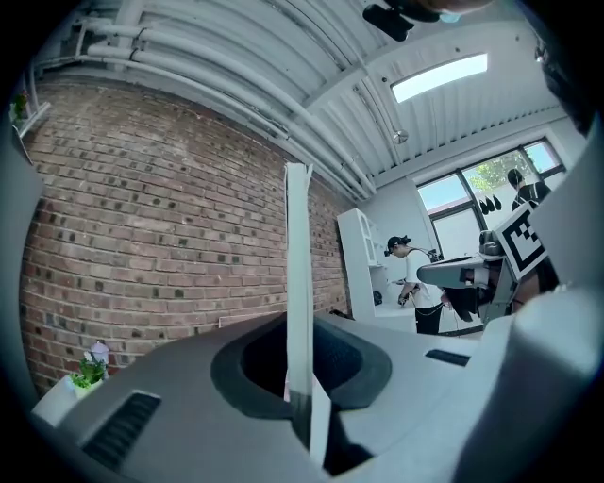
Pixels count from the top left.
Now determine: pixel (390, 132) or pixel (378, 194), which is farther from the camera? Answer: pixel (378, 194)
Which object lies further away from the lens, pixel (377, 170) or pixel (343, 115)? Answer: pixel (377, 170)
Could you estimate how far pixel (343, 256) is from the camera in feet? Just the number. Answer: 5.4
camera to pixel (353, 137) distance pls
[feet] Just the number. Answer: 5.3
